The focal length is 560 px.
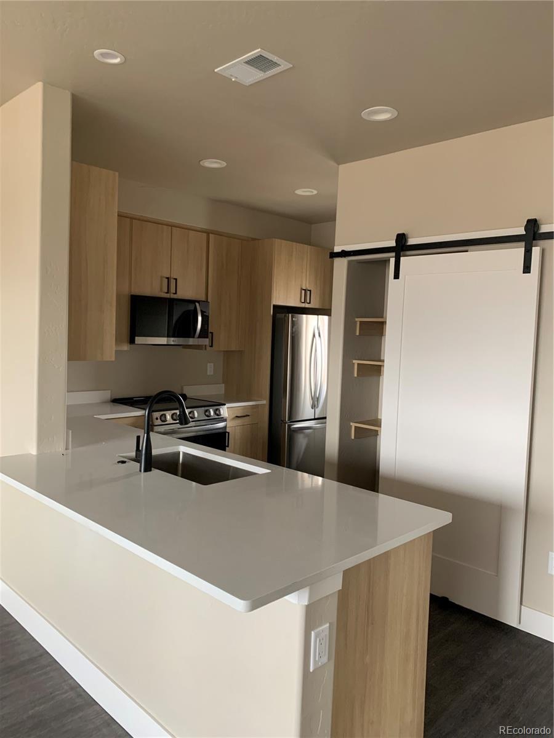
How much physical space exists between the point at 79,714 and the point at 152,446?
1177 mm

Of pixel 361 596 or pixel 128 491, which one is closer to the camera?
pixel 361 596

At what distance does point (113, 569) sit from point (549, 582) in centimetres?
213

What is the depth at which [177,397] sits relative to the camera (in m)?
2.39

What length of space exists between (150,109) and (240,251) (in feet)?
7.79

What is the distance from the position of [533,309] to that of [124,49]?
2.21 meters

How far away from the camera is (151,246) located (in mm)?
4520

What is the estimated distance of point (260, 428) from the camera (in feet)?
16.5

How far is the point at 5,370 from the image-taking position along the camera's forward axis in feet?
9.58

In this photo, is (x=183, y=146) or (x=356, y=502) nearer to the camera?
(x=356, y=502)

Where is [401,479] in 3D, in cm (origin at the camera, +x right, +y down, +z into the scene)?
(75, 67, 344)

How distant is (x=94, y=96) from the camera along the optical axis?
2730 mm

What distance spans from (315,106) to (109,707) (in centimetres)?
279

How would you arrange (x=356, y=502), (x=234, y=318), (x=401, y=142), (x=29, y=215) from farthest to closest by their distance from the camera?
(x=234, y=318) → (x=401, y=142) → (x=29, y=215) → (x=356, y=502)

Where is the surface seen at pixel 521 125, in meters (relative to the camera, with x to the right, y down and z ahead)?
(1.25, -1.25, 2.89)

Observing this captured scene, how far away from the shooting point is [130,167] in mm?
4008

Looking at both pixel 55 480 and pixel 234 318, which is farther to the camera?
pixel 234 318

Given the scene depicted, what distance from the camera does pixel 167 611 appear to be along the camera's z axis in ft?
6.61

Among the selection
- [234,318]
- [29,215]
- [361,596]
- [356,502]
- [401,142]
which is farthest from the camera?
[234,318]

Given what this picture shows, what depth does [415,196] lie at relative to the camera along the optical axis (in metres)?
3.35

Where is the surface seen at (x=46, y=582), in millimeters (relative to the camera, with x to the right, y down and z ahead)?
(-1083, 1005, 2654)

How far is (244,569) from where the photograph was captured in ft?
4.91

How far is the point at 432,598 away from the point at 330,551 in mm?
1988
